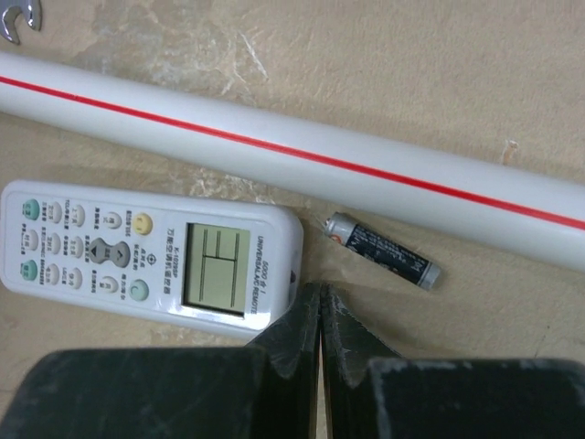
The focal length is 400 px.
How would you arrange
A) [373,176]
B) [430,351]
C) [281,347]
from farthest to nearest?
[430,351] > [373,176] > [281,347]

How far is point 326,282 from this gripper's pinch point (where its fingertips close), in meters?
0.007

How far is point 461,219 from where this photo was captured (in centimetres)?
11.2

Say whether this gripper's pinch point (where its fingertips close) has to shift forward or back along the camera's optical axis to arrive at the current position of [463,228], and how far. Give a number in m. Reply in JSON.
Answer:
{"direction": "back", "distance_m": 0.034}

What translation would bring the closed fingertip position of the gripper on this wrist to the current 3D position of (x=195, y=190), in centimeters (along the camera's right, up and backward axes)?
(-5.1, 4.0, -2.1)

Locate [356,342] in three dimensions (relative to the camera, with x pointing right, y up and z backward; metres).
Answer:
(0.014, -0.027, -0.086)

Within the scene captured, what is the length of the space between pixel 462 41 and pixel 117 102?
12.3cm

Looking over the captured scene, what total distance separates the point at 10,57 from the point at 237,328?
0.465ft

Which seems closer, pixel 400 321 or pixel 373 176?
pixel 373 176

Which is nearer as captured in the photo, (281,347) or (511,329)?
(281,347)

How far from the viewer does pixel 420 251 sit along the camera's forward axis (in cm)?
14.0

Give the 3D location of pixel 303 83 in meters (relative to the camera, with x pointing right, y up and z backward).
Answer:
(0.005, 0.052, -0.152)

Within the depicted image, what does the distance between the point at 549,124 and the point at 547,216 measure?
4.2 centimetres

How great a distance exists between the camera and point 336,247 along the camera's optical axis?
0.150 m

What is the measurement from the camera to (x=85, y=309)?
191 mm

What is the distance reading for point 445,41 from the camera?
0.134 metres

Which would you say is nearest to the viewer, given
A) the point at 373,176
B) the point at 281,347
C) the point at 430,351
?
the point at 281,347

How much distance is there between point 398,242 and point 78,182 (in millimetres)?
146

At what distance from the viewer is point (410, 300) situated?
142mm

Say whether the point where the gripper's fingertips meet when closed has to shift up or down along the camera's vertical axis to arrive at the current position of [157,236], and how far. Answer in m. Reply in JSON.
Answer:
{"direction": "up", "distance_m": 0.022}

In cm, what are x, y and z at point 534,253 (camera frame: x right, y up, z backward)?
(7.1, -1.0, -11.0)

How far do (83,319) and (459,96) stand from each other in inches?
7.40

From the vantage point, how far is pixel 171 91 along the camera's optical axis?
14.5 centimetres

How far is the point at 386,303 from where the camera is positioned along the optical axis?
5.70 inches

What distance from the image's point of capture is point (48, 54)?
0.191 metres

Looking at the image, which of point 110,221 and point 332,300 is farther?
point 110,221

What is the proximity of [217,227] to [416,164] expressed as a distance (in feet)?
0.235
